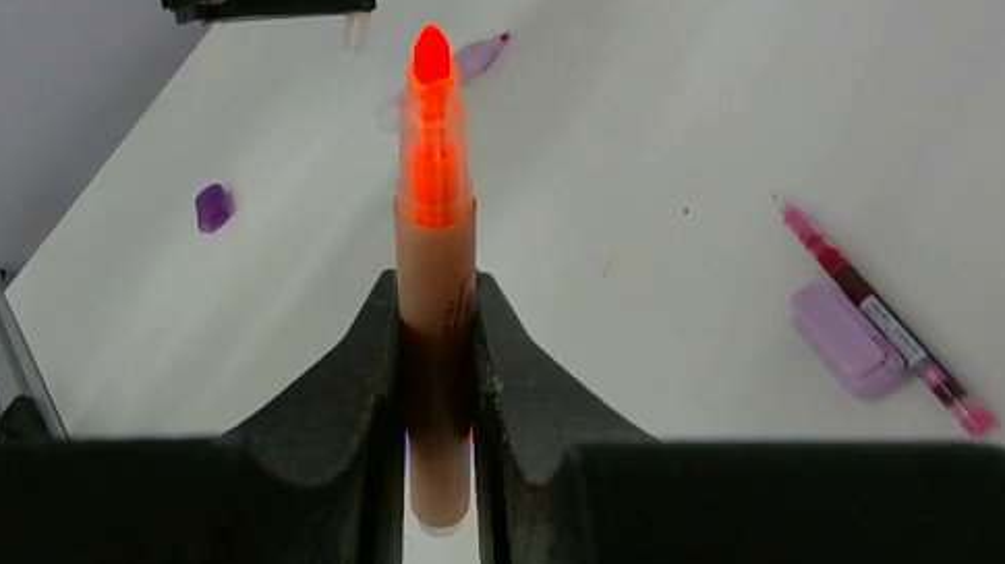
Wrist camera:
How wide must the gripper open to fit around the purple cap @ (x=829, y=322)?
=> ~2 cm
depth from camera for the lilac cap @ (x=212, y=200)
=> ~60 cm
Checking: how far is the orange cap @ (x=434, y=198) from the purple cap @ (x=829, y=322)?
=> ~26 cm
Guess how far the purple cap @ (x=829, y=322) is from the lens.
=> ~31 cm
